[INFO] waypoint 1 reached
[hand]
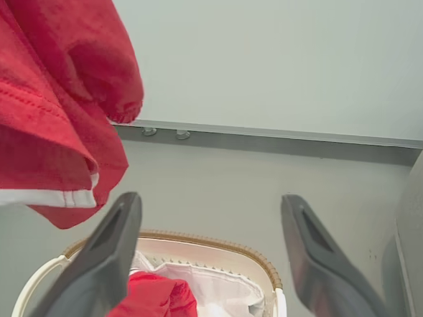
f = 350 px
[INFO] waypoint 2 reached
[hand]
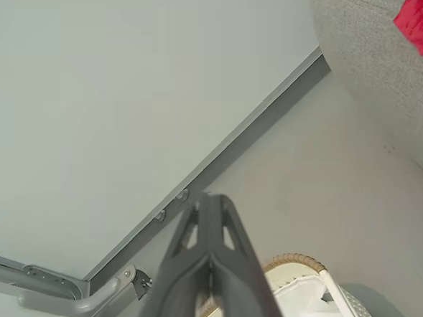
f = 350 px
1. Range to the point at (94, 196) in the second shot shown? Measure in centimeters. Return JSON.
{"result_cm": 80.5}
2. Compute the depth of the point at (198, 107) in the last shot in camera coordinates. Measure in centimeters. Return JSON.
{"result_cm": 72.8}
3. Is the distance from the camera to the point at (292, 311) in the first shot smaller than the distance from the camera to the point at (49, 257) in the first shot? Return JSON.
{"result": true}
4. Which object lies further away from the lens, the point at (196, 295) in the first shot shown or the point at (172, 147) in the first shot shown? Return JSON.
{"result": "point at (172, 147) in the first shot shown"}
